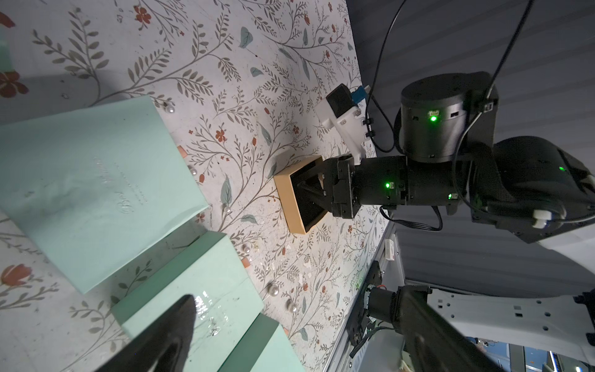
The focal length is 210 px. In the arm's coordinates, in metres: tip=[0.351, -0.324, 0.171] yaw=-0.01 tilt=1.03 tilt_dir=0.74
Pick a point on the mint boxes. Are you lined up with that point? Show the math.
Mint boxes: pixel (96, 180)
Where the gripper would land if lowered vertically: (185, 267)
Gap right in the picture ≈ -0.060 m
Gap up in the picture ≈ 0.059 m
Picture right, in the arm's axes = (cos(yaw), sin(yaw)) = (cos(-0.01), sin(-0.01)) = (1.000, -0.010)
Picture up, in the arm's axes = (-sin(yaw), cos(yaw)) = (0.010, 1.000)
Move = gap right * picture right + gap up * picture up = -0.060 * (1.000, -0.010) + 0.059 * (0.010, 1.000) = (-0.059, 0.060) m
New position = tip + move = (0.351, -0.324) + (-0.059, 0.060) = (0.292, -0.264) m
Distance to move = sqrt((-0.059)^2 + 0.060^2) = 0.084 m
Lined up (within 0.02 m)? 0.084 >= 0.02, so no
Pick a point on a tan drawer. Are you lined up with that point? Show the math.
Tan drawer: pixel (291, 209)
Where the gripper would land if lowered vertically: (185, 267)
Gap right in the picture ≈ 0.150 m
Gap up in the picture ≈ 0.049 m
Picture right, in the arm's axes = (cos(yaw), sin(yaw)) = (cos(-0.01), sin(-0.01)) = (1.000, -0.010)
Picture up, in the arm's axes = (-sin(yaw), cos(yaw)) = (0.010, 1.000)
Move = gap right * picture right + gap up * picture up = 0.150 * (1.000, -0.010) + 0.049 * (0.010, 1.000) = (0.150, 0.048) m
New position = tip + move = (0.351, -0.324) + (0.150, 0.048) = (0.501, -0.276) m
Distance to move = sqrt(0.150^2 + 0.048^2) = 0.157 m
Lined up (within 0.02 m)? 0.157 >= 0.02, so no
